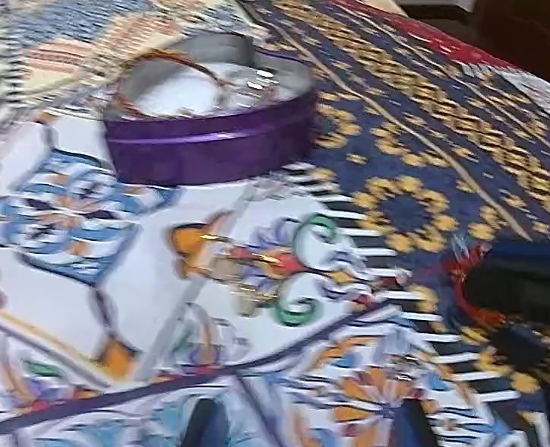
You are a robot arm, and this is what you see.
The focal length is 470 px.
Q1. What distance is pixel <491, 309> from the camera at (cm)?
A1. 13.7 cm

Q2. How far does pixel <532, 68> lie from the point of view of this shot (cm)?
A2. 171.4 cm

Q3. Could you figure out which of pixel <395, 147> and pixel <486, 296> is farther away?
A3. pixel <395, 147>

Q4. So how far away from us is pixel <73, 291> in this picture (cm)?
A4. 14.2 cm

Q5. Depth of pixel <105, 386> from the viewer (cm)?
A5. 11.6 cm

